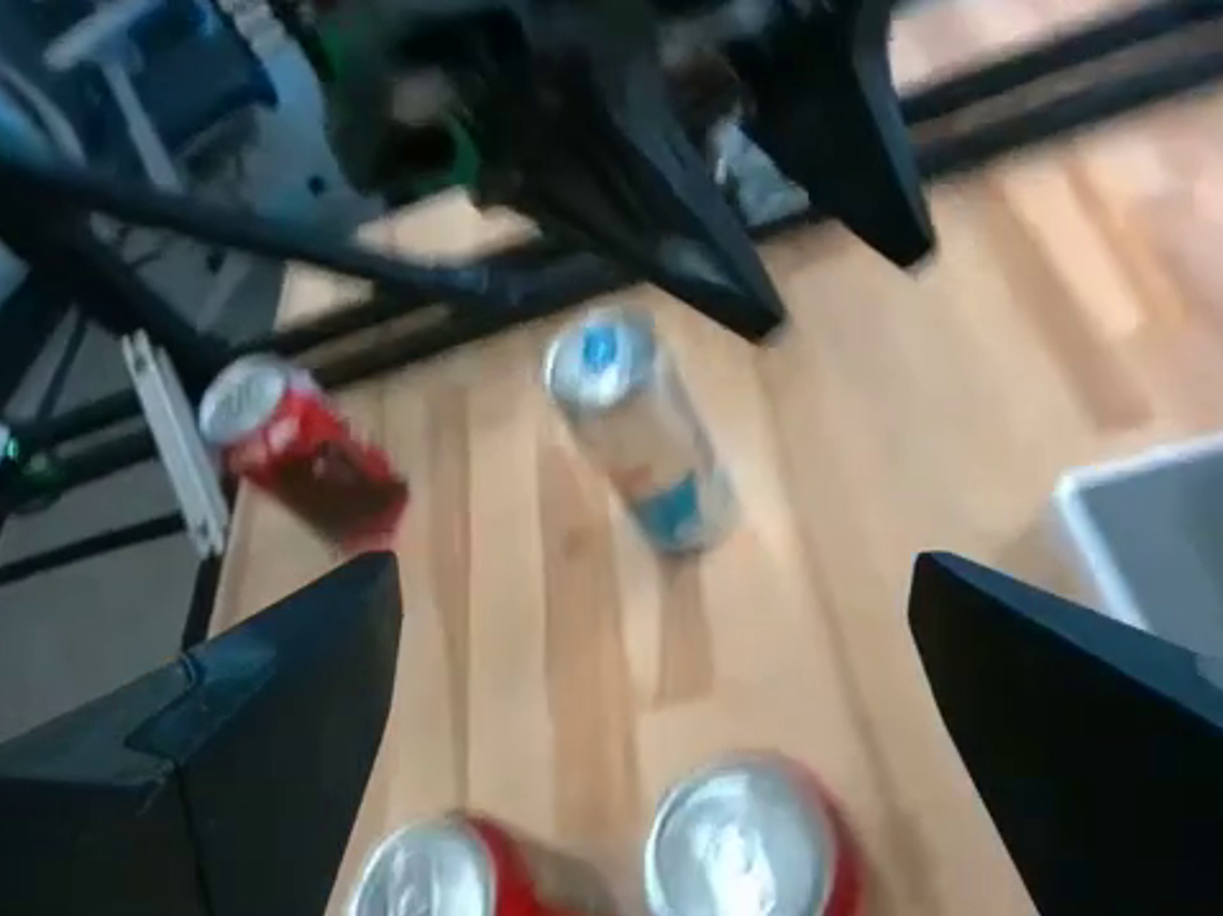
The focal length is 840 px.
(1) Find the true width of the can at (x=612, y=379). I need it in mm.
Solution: 48
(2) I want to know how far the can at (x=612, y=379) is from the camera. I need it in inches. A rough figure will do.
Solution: 13
